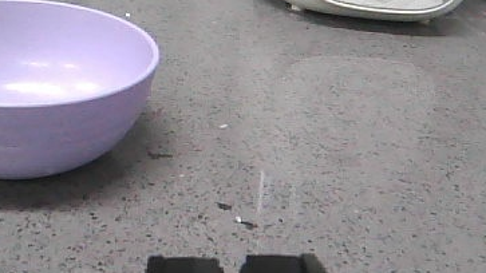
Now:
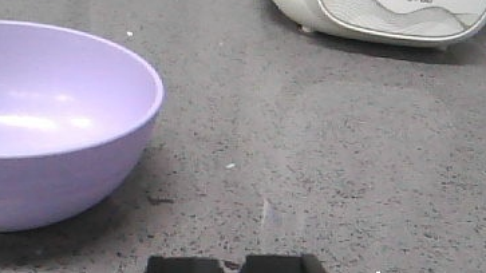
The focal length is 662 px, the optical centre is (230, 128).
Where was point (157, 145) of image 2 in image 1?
[155, 109]
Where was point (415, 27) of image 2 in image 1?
[397, 1]
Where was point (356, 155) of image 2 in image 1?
[340, 116]
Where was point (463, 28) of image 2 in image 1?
[443, 1]
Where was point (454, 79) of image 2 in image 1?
[435, 49]
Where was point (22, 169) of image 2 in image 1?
[35, 116]
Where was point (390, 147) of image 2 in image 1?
[371, 109]
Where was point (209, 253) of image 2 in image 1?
[204, 197]
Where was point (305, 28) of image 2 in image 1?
[294, 7]
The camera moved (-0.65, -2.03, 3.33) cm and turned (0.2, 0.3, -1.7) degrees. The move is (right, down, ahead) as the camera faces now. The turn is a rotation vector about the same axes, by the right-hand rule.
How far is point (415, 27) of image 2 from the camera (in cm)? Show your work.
Match in image 1: (397, 1)
Lens distortion: small
With the camera's turn undone = (397, 1) rotated by (-0.2, -0.3, 1.7) degrees = (397, 9)
Disparity in x = 397 - 415 = -18 px
Pixels from centre = 397 - 230 = 167 px
Depth = (focal length · move right - pixels from centre · move ahead) / disparity = (662 · (-0.65) - 167 · 3.33) / (-18) = (-430.3 - 556.11) / (-18) = -986.41 / (-18) = 54.8 cm
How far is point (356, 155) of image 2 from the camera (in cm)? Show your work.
Match in image 1: (340, 116)
Lens distortion: small
With the camera's turn undone = (340, 116) rotated by (-0.2, -0.3, 1.7) degrees = (337, 122)
Disparity in y = 122 - 155 = -33 px
Pixels from centre = 122 - 128 = -6 px
Depth = (focal length · move down - pixels from centre · move ahead) / disparity = (662 · (-2.03) - (-6) · 3.33) / (-33) = (-1343.86 - (-19.98)) / (-33) = -1323.88 / (-33) = 40.1 cm
